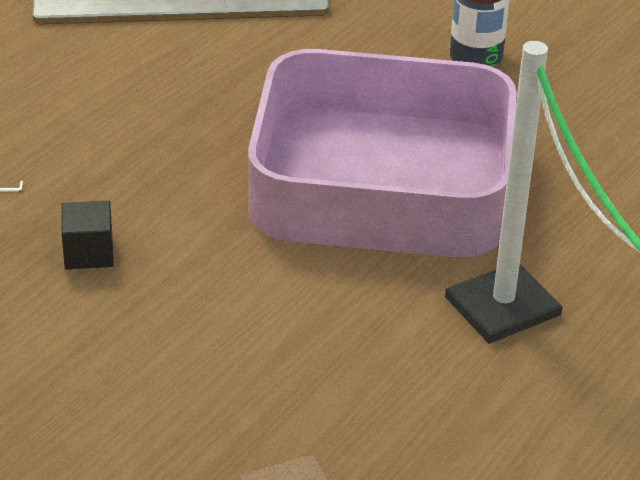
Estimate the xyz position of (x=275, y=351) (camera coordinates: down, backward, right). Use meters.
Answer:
(0.103, -1.613, -0.041)

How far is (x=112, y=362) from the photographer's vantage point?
159.7 centimetres

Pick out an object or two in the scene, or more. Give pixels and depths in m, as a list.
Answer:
- bin (382, 145): 1.851 m

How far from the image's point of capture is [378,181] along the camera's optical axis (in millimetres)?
1804

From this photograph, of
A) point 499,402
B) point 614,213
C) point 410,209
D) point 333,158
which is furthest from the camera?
point 333,158

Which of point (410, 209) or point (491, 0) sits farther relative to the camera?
point (491, 0)

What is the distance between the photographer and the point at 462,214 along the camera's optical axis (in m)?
1.686

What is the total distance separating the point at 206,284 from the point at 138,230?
0.106 metres

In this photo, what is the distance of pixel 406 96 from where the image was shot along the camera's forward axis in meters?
1.875

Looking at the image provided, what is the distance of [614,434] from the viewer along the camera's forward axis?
1.544m

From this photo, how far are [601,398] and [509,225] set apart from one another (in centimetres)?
17.6

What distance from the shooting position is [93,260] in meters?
1.687

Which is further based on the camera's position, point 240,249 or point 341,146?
point 341,146

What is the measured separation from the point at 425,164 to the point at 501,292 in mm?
234

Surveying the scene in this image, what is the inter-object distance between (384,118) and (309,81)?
9.0 centimetres

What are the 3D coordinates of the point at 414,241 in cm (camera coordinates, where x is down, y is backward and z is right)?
(0.1, -171.4, 9.2)

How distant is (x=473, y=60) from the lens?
1.951 metres

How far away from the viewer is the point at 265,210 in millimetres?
1721
